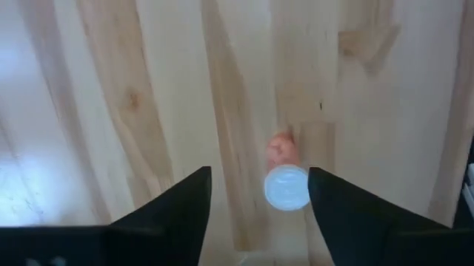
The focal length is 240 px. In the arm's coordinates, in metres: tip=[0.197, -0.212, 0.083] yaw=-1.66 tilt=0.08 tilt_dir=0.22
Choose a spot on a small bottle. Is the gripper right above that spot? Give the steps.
Small bottle: at (286, 194)
Where the gripper would land: (255, 131)
Gap right in the image ≈ 0.017 m
Gap up in the image ≈ -0.023 m
Image right, in the arm's axes = (cos(yaw), sin(yaw)) = (cos(-1.66), sin(-1.66)) = (-0.089, -0.996)
Image up, in the arm's axes = (-sin(yaw), cos(yaw)) = (0.996, -0.089)
Move = gap right · image right + gap up · image up = 0.017 · (-0.089, -0.996) + (-0.023) · (0.996, -0.089) = (-0.024, -0.015) m
New position = tip + move = (0.197, -0.212) + (-0.024, -0.015) = (0.173, -0.227) m
Length of the move = √((-0.024)² + (-0.015)²) = 0.028 m
Lined up (within 0.02 m)? 0.028 ≥ 0.02, so no
